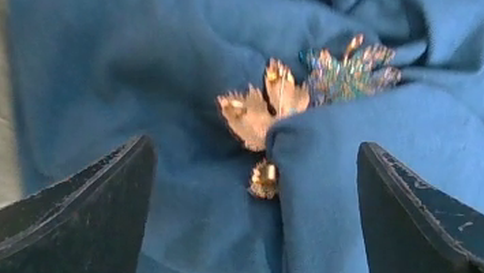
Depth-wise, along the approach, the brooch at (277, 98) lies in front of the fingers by 1.1 in.
